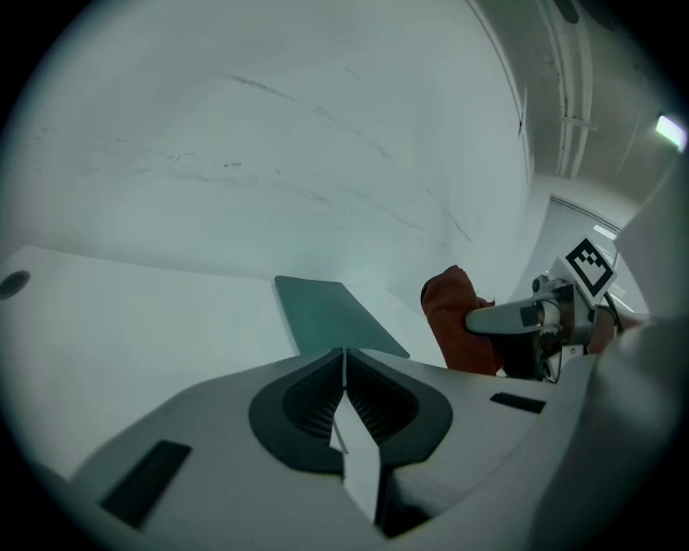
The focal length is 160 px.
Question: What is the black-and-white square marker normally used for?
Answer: A marker like that is normally used to help a camera track an object's position and orientation.

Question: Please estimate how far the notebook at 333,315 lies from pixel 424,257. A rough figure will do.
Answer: Close to 43 cm.

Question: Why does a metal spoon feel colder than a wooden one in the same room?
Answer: Metal conducts heat away from your hand faster than wood does.

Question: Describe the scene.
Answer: A gripper with dark, ribbed fingers points across a white surface towards a scuffed pale wall. A flat teal rectangular item lies ahead, and a reddish-brown item is to the right beside another gripper-like device carrying a black-and-white square marker. A bright light shines at the upper right.

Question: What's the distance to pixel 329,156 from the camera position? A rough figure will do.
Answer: It's roughly 25 cm from the lens.

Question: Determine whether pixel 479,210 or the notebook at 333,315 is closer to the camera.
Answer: The nearer one is the notebook at 333,315.

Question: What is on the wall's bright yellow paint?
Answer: The wall isn't yellow; it's a pale white-grey with some dark scuff marks on it.

